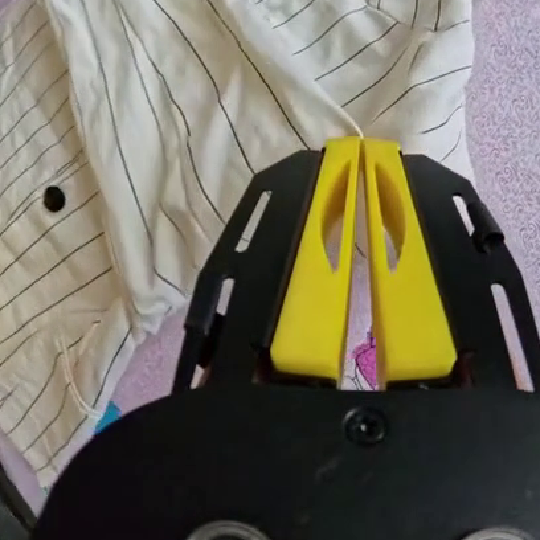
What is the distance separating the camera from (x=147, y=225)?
24.8 centimetres

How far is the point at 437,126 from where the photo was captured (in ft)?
0.529

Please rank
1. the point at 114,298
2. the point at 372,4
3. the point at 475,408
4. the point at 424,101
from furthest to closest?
the point at 114,298 → the point at 372,4 → the point at 424,101 → the point at 475,408

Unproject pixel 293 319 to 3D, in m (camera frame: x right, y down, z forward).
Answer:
(0.004, 0.010, 0.073)

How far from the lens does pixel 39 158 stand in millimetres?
297

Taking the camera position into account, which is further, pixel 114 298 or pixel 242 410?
pixel 114 298

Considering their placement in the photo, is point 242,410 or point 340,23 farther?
point 340,23

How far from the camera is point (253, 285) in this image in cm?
7.9

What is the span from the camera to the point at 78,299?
309mm

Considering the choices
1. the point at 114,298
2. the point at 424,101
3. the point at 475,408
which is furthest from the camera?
the point at 114,298

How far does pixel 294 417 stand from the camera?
0.057m

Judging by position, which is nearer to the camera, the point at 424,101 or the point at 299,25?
the point at 424,101

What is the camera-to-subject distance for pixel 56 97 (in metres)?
0.286

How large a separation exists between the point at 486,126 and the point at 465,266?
0.618ft

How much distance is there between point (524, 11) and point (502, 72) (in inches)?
2.19

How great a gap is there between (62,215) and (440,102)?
0.952ft

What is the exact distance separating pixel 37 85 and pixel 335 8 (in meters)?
0.283

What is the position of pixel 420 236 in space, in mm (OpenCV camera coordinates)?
(33, -6, 79)

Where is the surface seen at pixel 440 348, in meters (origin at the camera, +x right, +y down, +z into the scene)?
(0.030, 0.016, 0.064)

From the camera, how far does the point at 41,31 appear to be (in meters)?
0.276

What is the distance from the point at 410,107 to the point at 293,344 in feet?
0.481

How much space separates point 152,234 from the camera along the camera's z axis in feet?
0.818

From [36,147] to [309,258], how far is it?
32.6 cm
